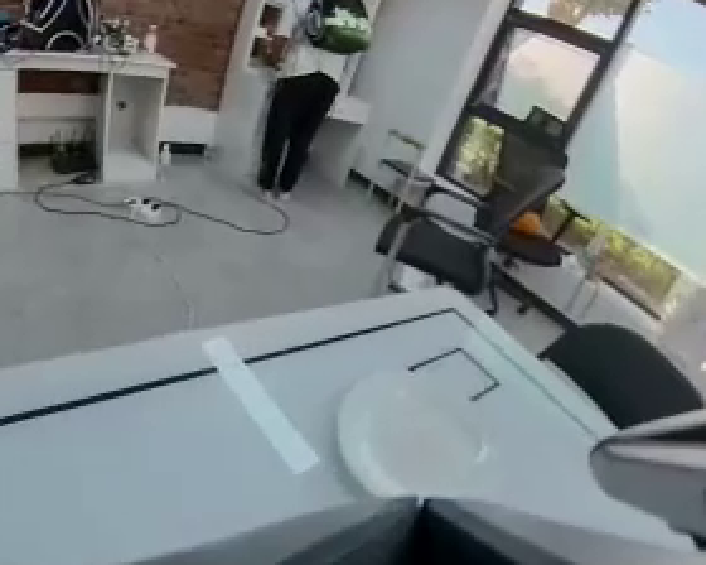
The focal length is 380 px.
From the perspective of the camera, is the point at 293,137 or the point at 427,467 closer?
the point at 427,467

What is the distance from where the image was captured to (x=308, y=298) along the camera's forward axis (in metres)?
1.82

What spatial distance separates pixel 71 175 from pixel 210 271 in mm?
1220

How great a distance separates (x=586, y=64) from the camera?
7.585ft

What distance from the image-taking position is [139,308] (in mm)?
1427

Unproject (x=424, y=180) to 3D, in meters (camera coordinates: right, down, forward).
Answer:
(0.552, -0.812, 2.914)

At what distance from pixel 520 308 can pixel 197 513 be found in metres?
2.46

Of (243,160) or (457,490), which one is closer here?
(457,490)

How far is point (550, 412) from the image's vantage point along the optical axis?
1.267 ft

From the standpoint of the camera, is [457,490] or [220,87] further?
[220,87]

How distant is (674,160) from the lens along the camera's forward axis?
2.00 meters

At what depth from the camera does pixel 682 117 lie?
190.5 cm

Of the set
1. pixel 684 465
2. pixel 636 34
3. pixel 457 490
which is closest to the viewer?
pixel 684 465

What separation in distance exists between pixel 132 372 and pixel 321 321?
0.619 ft

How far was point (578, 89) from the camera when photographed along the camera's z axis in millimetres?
2391

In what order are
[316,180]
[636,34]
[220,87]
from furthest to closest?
1. [316,180]
2. [220,87]
3. [636,34]

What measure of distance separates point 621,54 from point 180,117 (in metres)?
3.23

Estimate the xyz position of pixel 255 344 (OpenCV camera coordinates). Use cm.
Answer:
(-8.9, 5.6, 34.5)

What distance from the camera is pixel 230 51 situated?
264.0cm

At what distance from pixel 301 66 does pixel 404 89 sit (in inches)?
46.90

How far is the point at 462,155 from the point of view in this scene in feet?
10.78

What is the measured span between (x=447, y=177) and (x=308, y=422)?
3.37 meters

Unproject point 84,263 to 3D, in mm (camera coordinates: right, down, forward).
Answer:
(-1171, -95, 1529)
